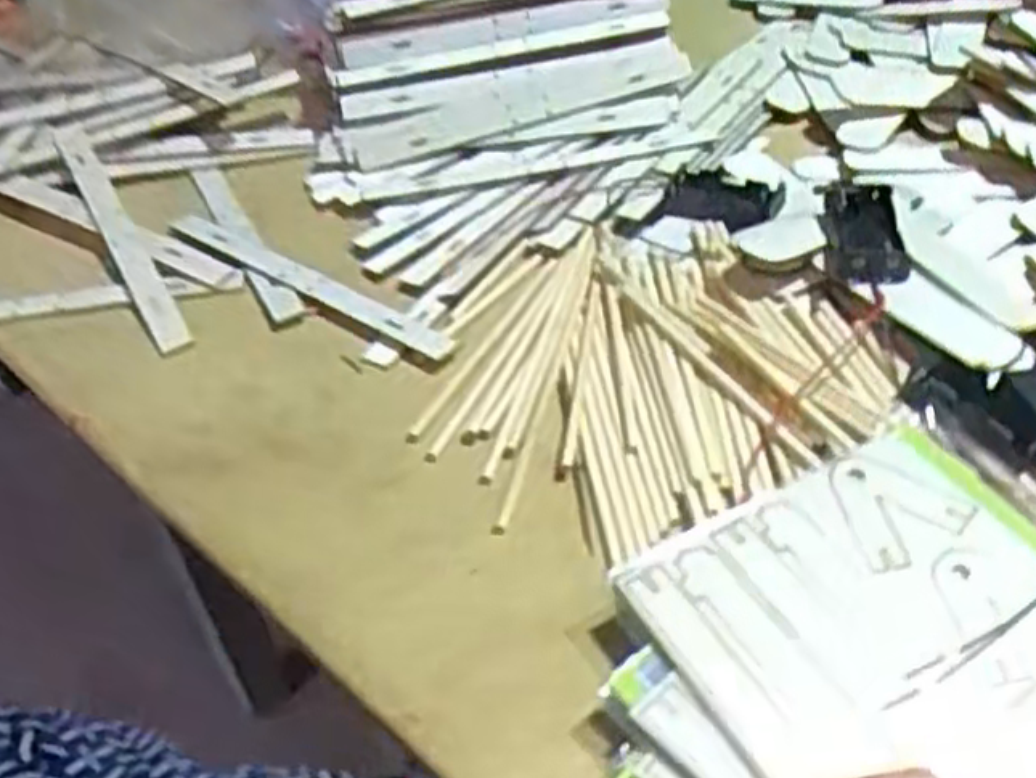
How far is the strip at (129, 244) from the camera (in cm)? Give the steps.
Edge pixels: (59, 129), (179, 350)
True size: about 13.3 cm
Apparent size = sqrt((179 - 59)^2 + (350 - 129)^2) = 251 px
Focal length: about 1110 px
Depth = focal length * true size / apparent size = 1110 * 13.3 / 251 = 58.8 cm
